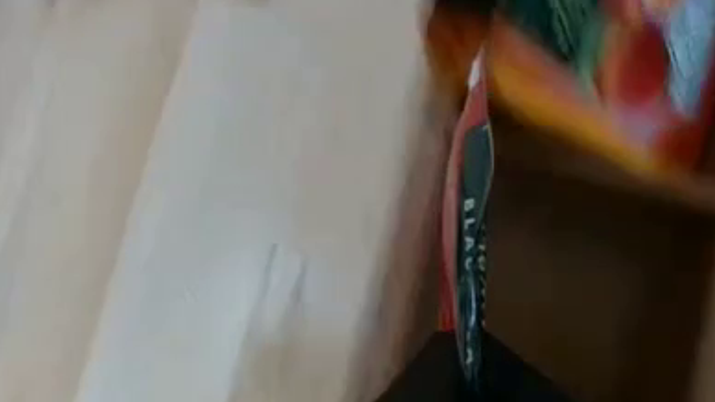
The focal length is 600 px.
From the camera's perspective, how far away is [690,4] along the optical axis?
134 millimetres

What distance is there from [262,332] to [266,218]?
0.034 meters

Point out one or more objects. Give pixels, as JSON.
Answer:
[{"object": "red tea sachet", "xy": [465, 212]}]

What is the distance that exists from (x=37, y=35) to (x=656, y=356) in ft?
0.689

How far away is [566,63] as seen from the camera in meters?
0.118

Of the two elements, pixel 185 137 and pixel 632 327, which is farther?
pixel 185 137

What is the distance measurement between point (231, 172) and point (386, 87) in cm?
5.3

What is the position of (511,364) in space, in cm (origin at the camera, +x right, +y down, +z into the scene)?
(2.3, 2.4, 8.6)

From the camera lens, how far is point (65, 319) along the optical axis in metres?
0.181

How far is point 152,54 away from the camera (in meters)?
0.193

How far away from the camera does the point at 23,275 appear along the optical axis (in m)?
0.184

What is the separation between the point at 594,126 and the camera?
0.124 meters

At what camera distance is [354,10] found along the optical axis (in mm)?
189

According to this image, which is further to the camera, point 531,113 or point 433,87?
point 433,87

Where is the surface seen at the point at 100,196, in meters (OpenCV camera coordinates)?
(-0.076, -0.001, 0.186)

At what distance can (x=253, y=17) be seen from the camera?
19.2 cm

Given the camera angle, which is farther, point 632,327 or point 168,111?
point 168,111
